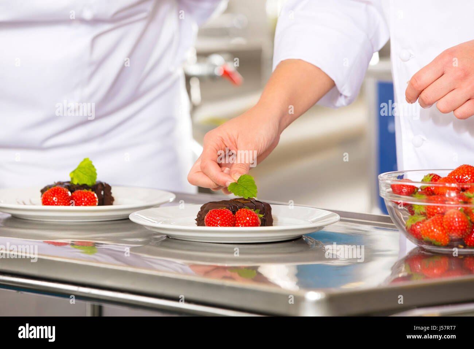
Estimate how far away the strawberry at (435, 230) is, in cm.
152.7
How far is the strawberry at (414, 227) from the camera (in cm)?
154.1
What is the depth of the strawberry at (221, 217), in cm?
161.2
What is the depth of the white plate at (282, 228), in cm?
159.6
